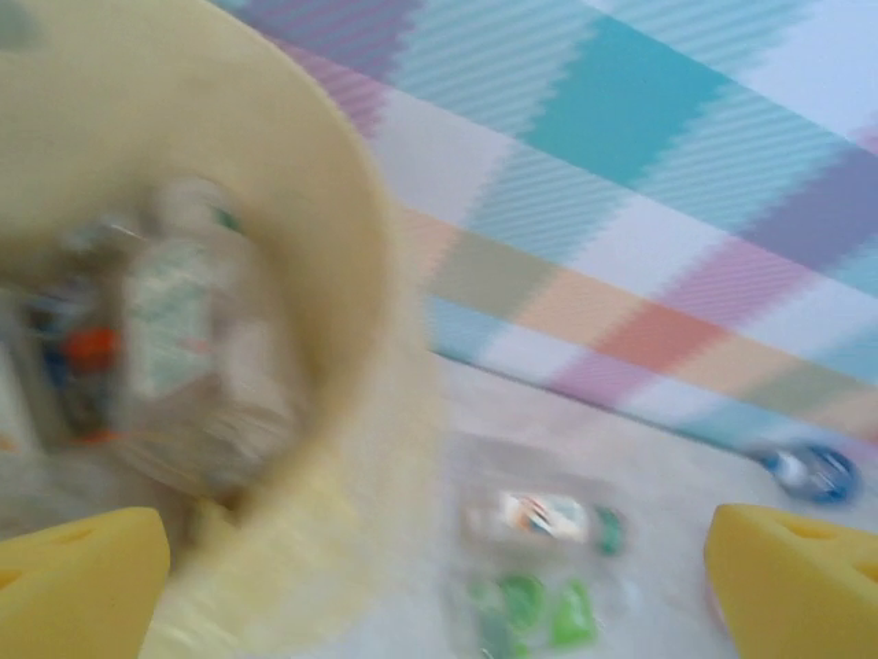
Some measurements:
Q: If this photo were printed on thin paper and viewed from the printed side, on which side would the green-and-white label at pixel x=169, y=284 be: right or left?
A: left
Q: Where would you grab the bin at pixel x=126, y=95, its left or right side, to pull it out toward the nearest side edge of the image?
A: left
